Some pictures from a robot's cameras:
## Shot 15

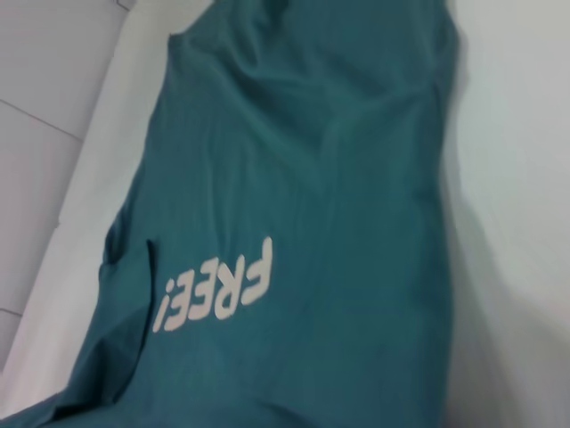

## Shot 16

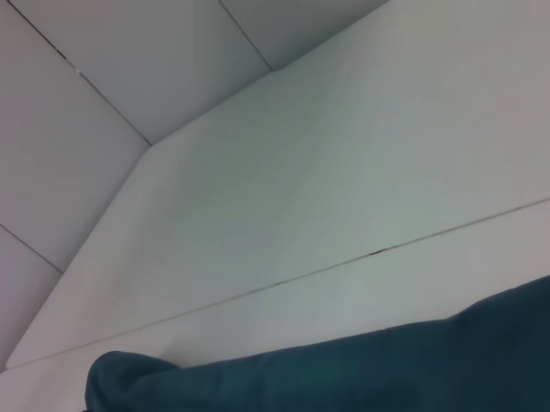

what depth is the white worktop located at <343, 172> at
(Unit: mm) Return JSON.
{"value_mm": 560}
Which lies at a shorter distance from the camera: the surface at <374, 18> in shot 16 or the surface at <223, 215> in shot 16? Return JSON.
{"value": "surface at <223, 215> in shot 16"}
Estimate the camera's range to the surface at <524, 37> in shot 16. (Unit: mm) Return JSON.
{"value_mm": 519}
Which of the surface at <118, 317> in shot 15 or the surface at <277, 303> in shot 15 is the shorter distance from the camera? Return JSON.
{"value": "surface at <277, 303> in shot 15"}
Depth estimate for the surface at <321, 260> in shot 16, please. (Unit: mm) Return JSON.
{"value_mm": 472}
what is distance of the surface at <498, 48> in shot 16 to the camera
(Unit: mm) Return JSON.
{"value_mm": 534}
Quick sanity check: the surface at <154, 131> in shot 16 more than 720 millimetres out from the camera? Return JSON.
{"value": true}
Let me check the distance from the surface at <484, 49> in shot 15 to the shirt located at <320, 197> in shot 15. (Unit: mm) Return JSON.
{"value_mm": 136}
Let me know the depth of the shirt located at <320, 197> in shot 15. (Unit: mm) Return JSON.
{"value_mm": 374}
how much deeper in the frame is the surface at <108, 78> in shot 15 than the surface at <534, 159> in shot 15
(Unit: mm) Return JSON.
{"value_mm": 953}
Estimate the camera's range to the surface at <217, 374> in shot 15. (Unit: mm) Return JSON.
{"value_mm": 387}
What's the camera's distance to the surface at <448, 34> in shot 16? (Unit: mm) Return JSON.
{"value_mm": 632}
